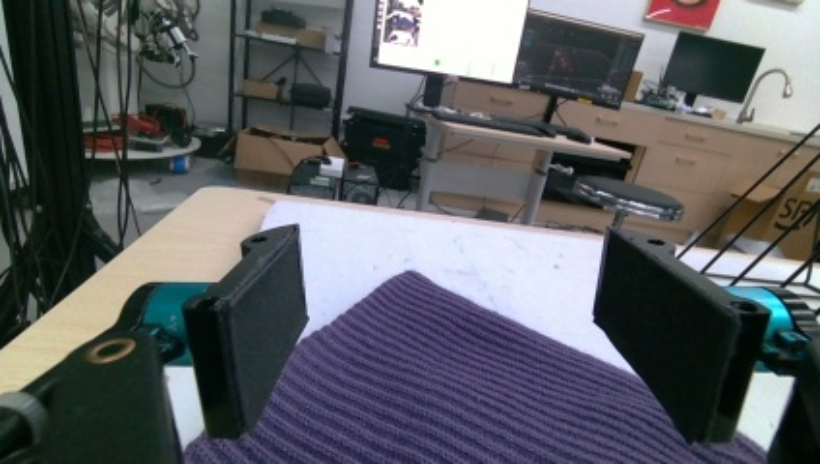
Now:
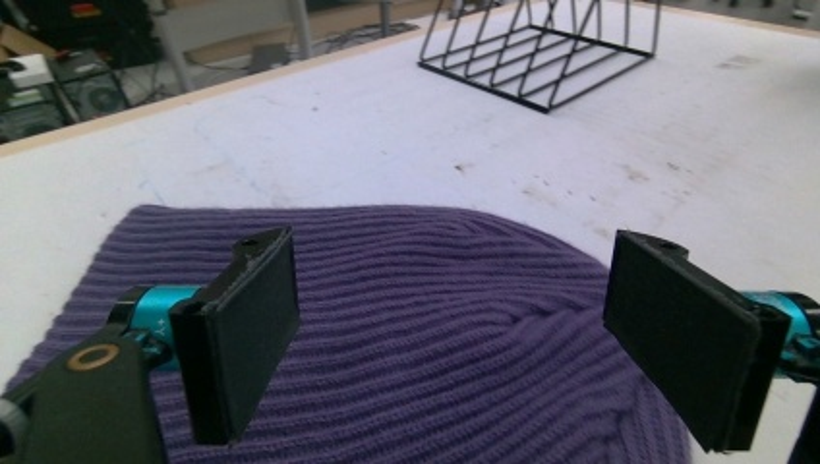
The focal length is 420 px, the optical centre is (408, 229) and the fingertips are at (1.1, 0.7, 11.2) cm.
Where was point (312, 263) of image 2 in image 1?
[543, 382]
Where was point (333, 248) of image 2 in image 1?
[566, 379]
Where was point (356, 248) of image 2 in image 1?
[590, 390]
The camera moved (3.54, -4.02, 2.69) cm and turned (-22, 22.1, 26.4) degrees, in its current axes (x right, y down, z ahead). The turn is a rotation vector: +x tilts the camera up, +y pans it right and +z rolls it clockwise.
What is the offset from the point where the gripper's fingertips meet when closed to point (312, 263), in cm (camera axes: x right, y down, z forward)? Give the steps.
Same point in image 1: (543, 382)
Lens distortion: small
Without the rotation = (543, 382) rotated by (22, -22.1, -26.4) degrees = (391, 182)
Shift in y = 182 - 263 = -81 px
Pixels from centre = 182 - 229 = -47 px
Depth = (focal length * move down - pixels from centre * move ahead) / shift = (420 * (-4.02) - (-47) * 2.69) / (-81) = (-1688.4 - (-126.43)) / (-81) = -1561.97 / (-81) = 19.3 cm
Right of the camera = (x - centre x) * depth / focal length = (312 - 408) * 19.3 / 420 = -4.4 cm
Down from the camera = (y - centre y) * depth / focal length = (263 - 229) * 19.3 / 420 = 1.6 cm
From the fingertips = (right, down, depth) - fingertips = (-4.4, 1.6, 19.3) - (1.1, 0.7, 11.2) = (-5.5, 0.9, 8.1) cm
Between the fingers? no
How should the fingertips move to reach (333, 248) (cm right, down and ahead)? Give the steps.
Same point in image 1: (566, 379)
Lens distortion: small
Without the rotation = (566, 379) rotated by (22, -22.1, -26.4) degrees = (407, 170)
Shift in y = 170 - 248 = -78 px
Pixels from centre = 170 - 229 = -59 px
Depth = (focal length * move down - pixels from centre * move ahead) / shift = (420 * (-4.02) - (-59) * 2.69) / (-78) = (-1688.4 - (-158.71)) / (-78) = -1529.69 / (-78) = 19.6 cm
Right of the camera = (x - centre x) * depth / focal length = (333 - 408) * 19.6 / 420 = -3.5 cm
Down from the camera = (y - centre y) * depth / focal length = (248 - 229) * 19.6 / 420 = 0.9 cm
From the fingertips = (right, down, depth) - fingertips = (-3.5, 0.9, 19.6) - (1.1, 0.7, 11.2) = (-4.6, 0.2, 8.4) cm
Between the fingers? no
